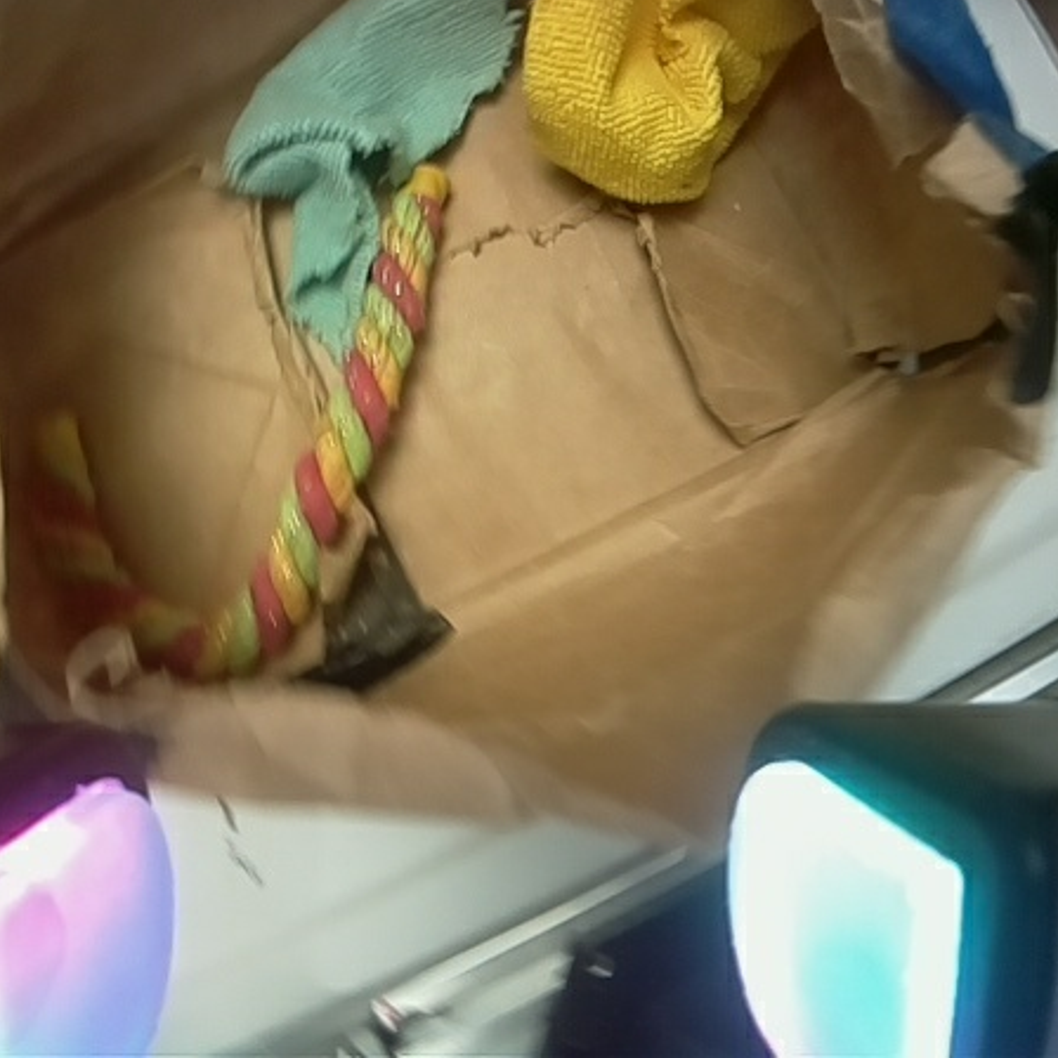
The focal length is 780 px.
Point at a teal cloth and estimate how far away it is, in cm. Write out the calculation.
Position in the image: (376, 90)
Edge pixels: (284, 60), (438, 147)
Apparent size = sqrt((438 - 284)**2 + (147 - 60)**2) = 177 px
True size ~ 5.1 cm
Depth = focal length * true size / apparent size = 780 * 5.1 / 177 = 22.5 cm
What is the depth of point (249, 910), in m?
0.237
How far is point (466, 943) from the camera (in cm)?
23.7
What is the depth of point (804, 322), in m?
0.232
